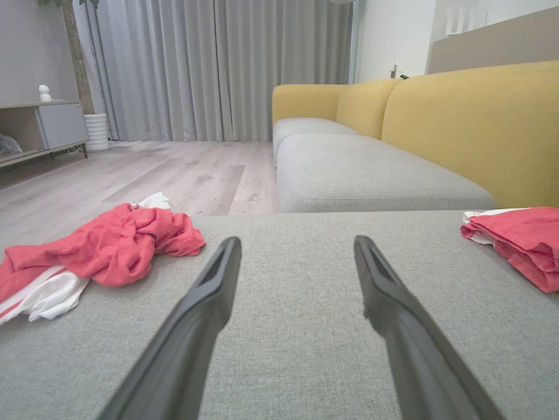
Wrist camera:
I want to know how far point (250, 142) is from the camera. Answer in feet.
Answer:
11.9 ft
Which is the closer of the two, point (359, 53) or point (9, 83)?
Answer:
point (9, 83)
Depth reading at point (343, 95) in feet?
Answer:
8.4 ft
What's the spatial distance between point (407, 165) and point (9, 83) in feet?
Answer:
9.9 ft
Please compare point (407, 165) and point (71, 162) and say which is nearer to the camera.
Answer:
point (407, 165)
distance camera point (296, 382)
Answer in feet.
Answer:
0.6 ft
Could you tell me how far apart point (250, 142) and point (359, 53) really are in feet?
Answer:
5.3 ft
